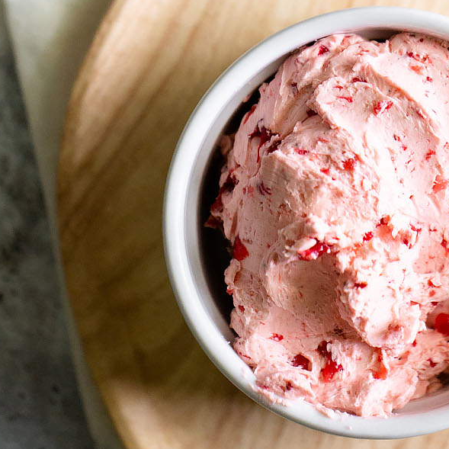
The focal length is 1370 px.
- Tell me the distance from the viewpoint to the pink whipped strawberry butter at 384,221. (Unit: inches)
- 11.1 in.
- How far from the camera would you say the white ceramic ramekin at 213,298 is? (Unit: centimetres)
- 30.3 cm.
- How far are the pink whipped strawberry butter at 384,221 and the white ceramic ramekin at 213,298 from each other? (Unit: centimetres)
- 4.6 cm.
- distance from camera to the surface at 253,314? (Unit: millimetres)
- 292 mm.
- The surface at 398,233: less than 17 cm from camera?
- No.
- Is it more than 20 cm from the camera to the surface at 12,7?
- Yes.
